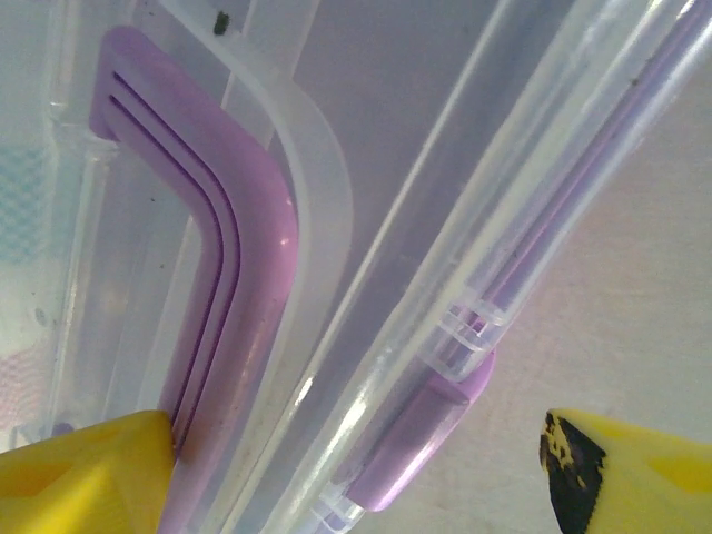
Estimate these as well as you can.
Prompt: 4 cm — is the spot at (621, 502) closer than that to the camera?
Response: nope

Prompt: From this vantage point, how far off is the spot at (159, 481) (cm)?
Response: 8.6

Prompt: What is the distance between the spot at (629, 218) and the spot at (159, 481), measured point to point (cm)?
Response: 15.8

